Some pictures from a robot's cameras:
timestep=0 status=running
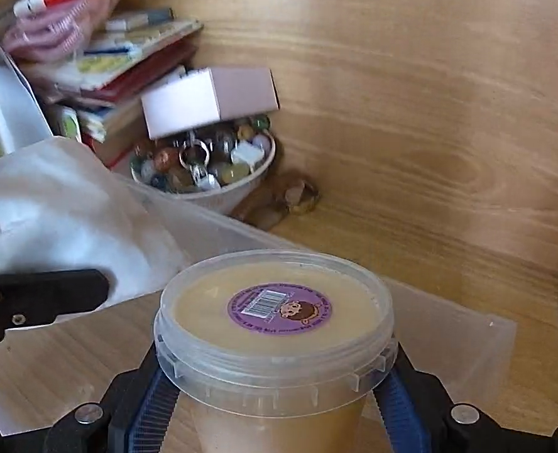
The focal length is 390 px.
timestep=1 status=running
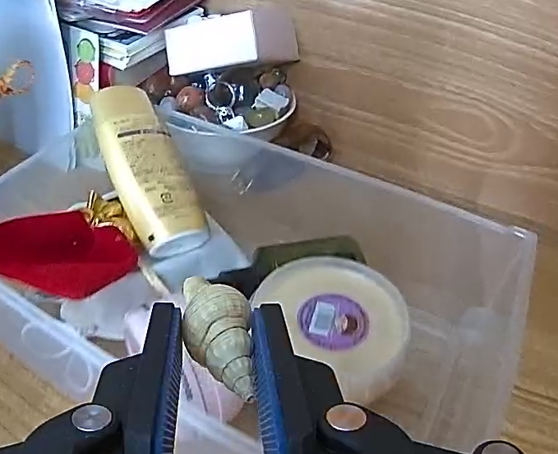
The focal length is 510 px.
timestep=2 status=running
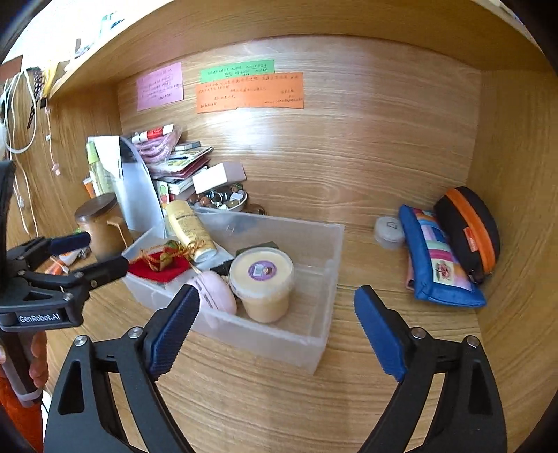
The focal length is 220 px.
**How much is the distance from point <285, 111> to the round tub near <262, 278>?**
10.9in.

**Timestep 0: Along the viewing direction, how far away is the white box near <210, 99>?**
9.2in.

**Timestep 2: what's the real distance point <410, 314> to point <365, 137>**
10.9in.

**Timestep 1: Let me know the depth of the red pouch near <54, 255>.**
8.2in.

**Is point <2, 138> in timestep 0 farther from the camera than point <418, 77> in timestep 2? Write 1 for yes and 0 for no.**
1

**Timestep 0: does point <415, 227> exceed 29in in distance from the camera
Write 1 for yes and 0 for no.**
0

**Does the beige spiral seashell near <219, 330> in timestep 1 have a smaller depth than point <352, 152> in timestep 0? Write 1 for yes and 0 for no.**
1

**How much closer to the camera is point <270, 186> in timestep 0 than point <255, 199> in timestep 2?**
4.9in.

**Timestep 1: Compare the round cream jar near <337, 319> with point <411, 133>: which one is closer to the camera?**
The round cream jar near <337, 319>.

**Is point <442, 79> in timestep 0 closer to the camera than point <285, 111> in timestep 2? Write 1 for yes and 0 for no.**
1

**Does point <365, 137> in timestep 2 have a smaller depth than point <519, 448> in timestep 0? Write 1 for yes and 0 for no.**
0

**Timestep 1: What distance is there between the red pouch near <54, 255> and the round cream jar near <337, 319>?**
5.0in.

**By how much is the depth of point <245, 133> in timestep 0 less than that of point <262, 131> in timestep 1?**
2.3in.

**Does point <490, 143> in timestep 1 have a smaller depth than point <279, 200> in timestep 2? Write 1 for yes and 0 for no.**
1

